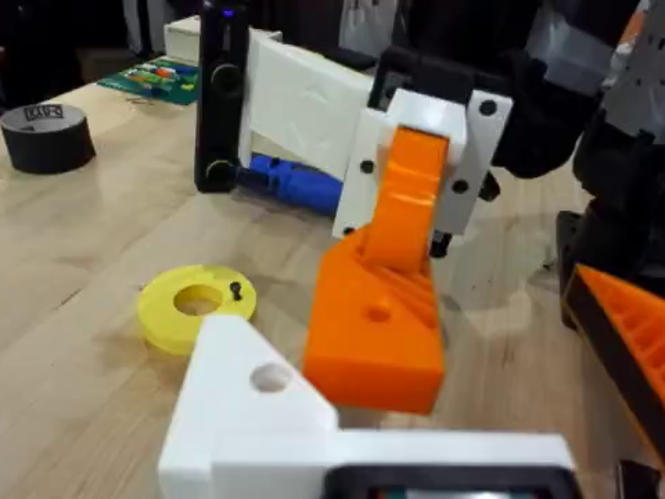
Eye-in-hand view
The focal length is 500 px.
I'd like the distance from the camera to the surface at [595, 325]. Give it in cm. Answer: Roughly 18.5 centimetres
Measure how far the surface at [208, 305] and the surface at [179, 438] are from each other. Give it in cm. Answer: Roughly 30.8 centimetres
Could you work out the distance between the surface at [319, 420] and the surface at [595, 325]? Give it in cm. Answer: Roughly 12.5 centimetres
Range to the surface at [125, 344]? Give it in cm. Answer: Roughly 36.8 centimetres
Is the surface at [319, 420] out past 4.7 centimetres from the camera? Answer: Yes
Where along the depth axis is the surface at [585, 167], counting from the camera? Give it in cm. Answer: Roughly 41.3 centimetres
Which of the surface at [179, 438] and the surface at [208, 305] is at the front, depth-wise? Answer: The surface at [179, 438]
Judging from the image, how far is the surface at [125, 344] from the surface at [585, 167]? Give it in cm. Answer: Roughly 38.6 centimetres
